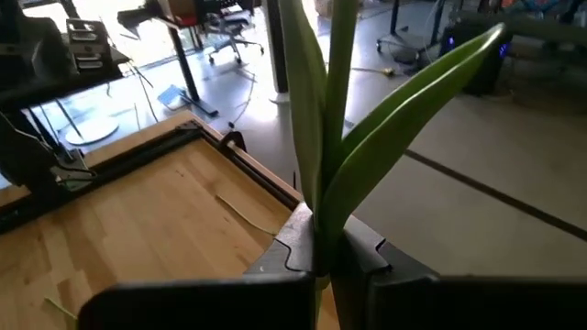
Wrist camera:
distance from camera to the point at [437, 215]? No need to be exact.
1.6 m
How far into the scene is the point at [547, 146], counting from the camera? No need to be exact.
2.0 m
Distance from the point at [199, 71] to the point at [321, 131]? No need to be exact.
3.7 m
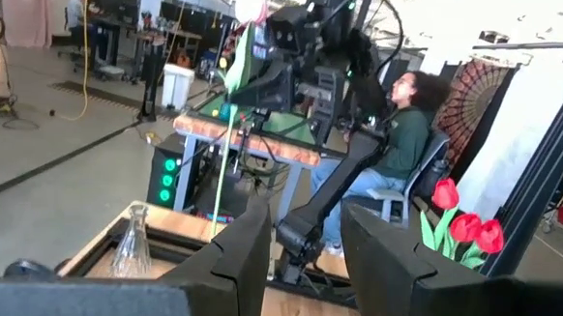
distance from camera to the person near [404, 141]? No need to be exact.
2.0 m
How far into the scene is the point at [302, 93], counting from the camera? No need to be exact.
0.4 m
Distance from the point at [382, 140] to the person near [404, 141]? No need to be exact.
1.4 m
